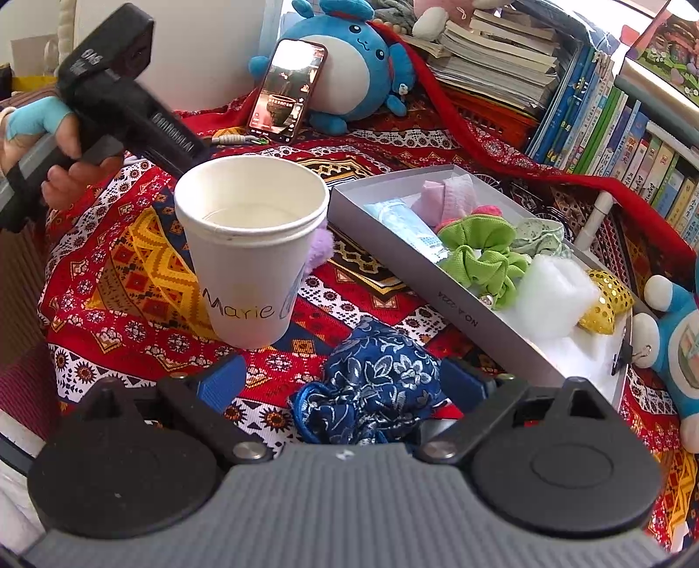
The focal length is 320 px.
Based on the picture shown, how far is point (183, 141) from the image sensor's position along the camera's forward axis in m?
0.177

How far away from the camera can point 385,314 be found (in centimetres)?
23.5

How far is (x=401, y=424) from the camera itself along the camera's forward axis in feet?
0.495

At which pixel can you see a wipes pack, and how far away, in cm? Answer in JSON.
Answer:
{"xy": [406, 223], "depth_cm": 27.9}

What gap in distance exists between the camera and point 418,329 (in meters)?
0.229

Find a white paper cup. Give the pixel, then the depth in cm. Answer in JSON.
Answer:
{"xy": [251, 253], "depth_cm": 13.2}

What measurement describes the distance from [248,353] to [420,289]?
137 millimetres

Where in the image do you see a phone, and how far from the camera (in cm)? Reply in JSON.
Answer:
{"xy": [288, 89], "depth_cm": 41.6}

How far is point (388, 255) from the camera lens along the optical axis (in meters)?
0.264

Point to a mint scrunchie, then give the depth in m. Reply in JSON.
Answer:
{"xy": [542, 236], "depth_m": 0.278}

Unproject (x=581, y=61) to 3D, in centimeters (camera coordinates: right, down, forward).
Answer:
(33.4, -30.7, 28.9)

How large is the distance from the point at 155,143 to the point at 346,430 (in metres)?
0.207

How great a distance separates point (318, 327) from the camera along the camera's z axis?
0.708 feet

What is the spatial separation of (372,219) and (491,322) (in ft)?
0.406

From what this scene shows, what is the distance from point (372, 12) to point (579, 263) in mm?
477

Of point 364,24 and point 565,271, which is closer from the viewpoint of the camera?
point 565,271

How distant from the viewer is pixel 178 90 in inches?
16.16

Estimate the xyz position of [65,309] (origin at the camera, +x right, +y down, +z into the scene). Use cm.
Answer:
(-19.4, 2.2, 16.3)

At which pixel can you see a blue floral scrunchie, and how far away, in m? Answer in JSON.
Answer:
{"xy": [371, 388], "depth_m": 0.159}

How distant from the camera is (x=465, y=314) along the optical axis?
0.223m

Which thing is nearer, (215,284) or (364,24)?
(215,284)

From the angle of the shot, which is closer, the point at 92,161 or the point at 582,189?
the point at 92,161

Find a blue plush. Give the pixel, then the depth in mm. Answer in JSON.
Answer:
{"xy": [349, 70], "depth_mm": 426}
